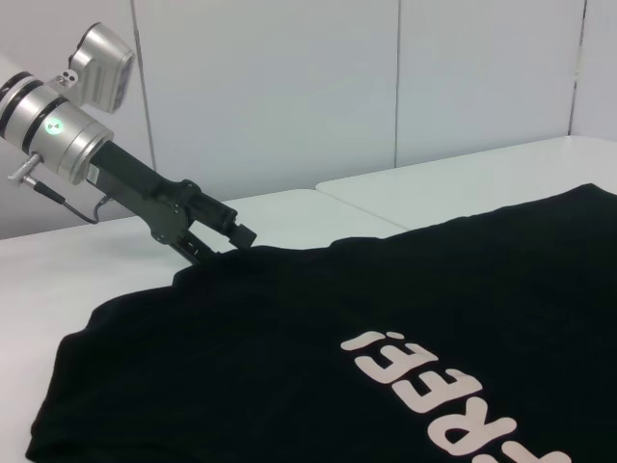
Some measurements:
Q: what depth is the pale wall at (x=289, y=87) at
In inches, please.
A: 34.1
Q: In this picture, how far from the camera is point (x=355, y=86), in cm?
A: 91.2
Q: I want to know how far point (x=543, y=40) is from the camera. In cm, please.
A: 104.3
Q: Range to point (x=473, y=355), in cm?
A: 41.6
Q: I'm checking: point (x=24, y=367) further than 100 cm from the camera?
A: No.
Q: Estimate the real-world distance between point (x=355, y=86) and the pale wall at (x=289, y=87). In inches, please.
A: 4.4
